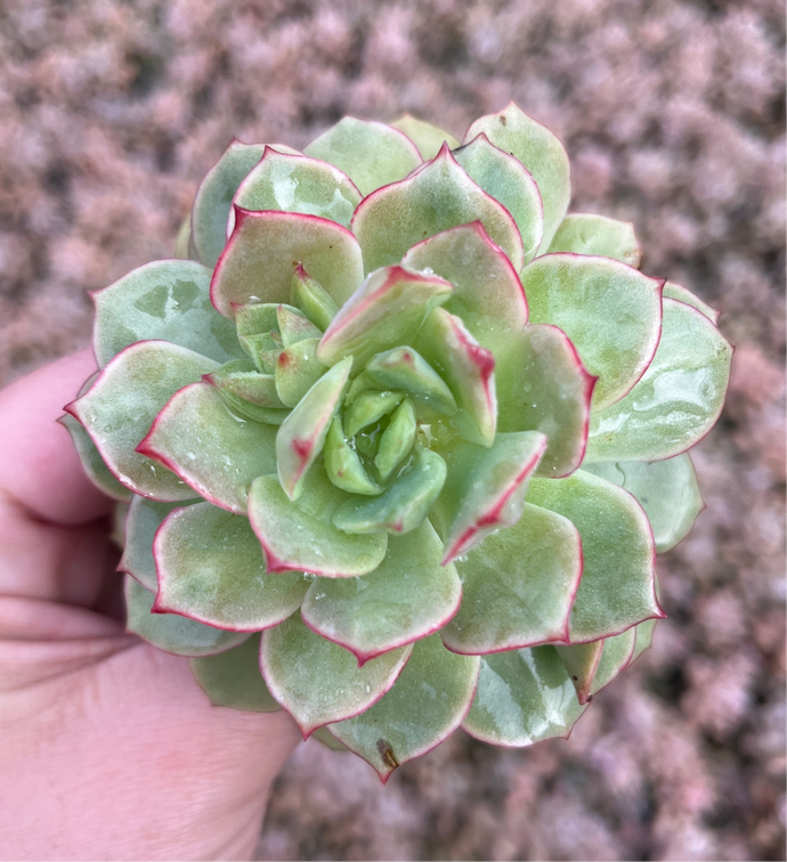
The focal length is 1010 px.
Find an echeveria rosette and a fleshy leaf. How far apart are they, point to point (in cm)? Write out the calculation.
Echeveria rosette: pixel (399, 437), depth ≈ 14.1 cm
Fleshy leaf: pixel (605, 554), depth ≈ 15.1 cm
Difference in the image plane ≈ 3.5 cm
Depth difference = 15.1 - 14.1 = 1.0 cm
Total distance = √(difference in the image plane² + depth difference²) = √(3.5² + 1.0²) = 3.6 cm
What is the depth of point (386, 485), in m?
0.146
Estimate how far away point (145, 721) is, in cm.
19.0
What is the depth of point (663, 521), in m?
0.173
